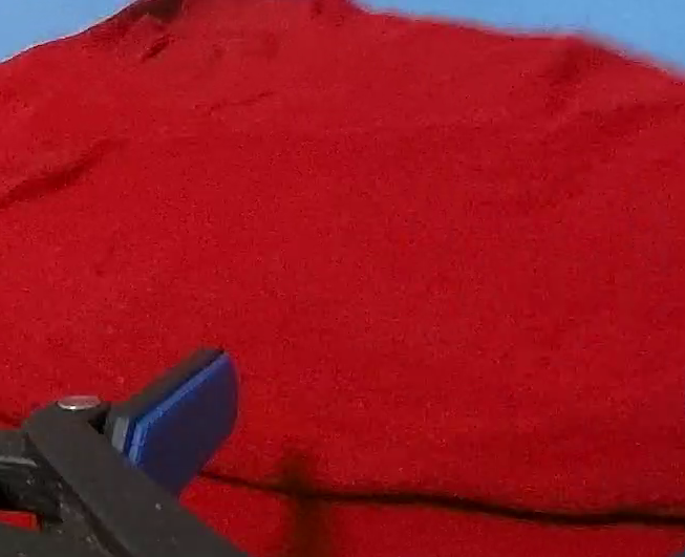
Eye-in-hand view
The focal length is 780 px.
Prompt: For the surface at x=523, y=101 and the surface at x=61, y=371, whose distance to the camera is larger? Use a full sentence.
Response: Comparing the surface at x=61, y=371 and the surface at x=523, y=101, the more distant object is the surface at x=523, y=101.

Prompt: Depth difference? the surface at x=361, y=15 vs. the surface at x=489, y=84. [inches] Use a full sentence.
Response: The distance from the camera to the surface at x=361, y=15 exceeds that to the surface at x=489, y=84 by 2.4 inches.

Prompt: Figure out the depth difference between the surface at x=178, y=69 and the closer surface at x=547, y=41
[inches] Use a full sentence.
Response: From the camera, the surface at x=178, y=69 is more distant than the surface at x=547, y=41 by 2.2 inches.

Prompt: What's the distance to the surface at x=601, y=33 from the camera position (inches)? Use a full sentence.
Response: The image puts the surface at x=601, y=33 at a depth of 12.4 inches.

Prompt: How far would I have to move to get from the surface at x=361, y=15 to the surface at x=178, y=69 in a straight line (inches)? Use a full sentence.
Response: The real-world distance between the surface at x=361, y=15 and the surface at x=178, y=69 is approximately 3.6 inches.

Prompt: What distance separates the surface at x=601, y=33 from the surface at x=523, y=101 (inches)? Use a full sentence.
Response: Taking depth into account, the surface at x=601, y=33 and the surface at x=523, y=101 are 2.5 inches apart.

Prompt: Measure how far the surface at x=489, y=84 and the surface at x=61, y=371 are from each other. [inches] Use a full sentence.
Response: The direct distance between the surface at x=489, y=84 and the surface at x=61, y=371 works out to 7.7 inches.

